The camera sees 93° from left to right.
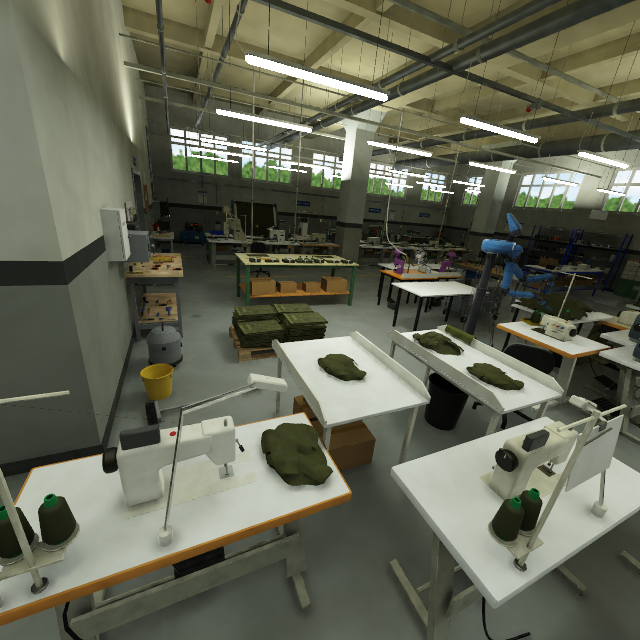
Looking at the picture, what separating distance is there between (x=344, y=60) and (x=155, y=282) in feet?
21.601

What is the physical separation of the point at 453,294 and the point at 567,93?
230.12 inches

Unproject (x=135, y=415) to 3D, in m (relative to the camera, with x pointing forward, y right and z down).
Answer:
(2.674, -1.625, 0.841)

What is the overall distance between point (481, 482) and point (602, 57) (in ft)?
25.416

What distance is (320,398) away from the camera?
198.2 cm

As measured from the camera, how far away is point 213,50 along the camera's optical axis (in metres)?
6.219

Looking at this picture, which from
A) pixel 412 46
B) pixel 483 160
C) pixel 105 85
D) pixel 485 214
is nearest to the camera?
pixel 105 85

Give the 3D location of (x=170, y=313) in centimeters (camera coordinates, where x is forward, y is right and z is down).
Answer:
(430.4, -211.9, -9.2)

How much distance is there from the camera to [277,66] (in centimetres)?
271.8

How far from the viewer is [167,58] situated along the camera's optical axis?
296.36 inches

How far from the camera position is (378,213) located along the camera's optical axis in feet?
48.017

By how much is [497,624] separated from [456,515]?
0.864m

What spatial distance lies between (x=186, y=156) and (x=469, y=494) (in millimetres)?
12689

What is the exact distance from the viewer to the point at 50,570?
0.930m

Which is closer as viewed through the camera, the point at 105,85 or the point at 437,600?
the point at 437,600

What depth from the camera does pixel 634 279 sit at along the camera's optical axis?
9.503 meters

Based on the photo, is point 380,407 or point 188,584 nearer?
point 188,584

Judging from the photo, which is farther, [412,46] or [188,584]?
[412,46]

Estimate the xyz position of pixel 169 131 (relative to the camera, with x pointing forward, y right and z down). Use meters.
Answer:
(10.315, -5.113, -6.404)

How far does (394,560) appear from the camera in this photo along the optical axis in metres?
1.715

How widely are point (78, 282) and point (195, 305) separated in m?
3.482

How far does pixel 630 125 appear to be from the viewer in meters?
7.750

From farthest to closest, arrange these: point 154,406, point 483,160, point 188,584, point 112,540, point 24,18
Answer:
point 483,160 → point 154,406 → point 24,18 → point 188,584 → point 112,540
